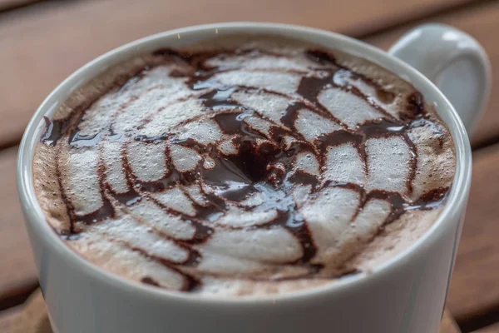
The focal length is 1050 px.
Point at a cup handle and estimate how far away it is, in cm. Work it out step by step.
Position in the image: (450, 67)
Opposite edges: (414, 28), (485, 105)
Span in pixels = sqrt((485 - 414)**2 + (105 - 28)**2) = 105 px
Physical span ~ 2.4 cm
Depth = focal length * physical span / span in pixels = 1050 * 2.4 / 105 = 24.0 cm
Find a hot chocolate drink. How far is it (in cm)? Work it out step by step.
Position in the image: (243, 166)
Opposite edges: (33, 172), (452, 162)
Span in pixels = sqrt((452 - 33)**2 + (172 - 162)**2) = 419 px
Physical span ~ 7.9 cm
Depth = focal length * physical span / span in pixels = 1050 * 7.9 / 419 = 19.8 cm
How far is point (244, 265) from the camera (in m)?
0.178
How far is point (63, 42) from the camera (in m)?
0.312
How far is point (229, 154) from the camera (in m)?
0.201
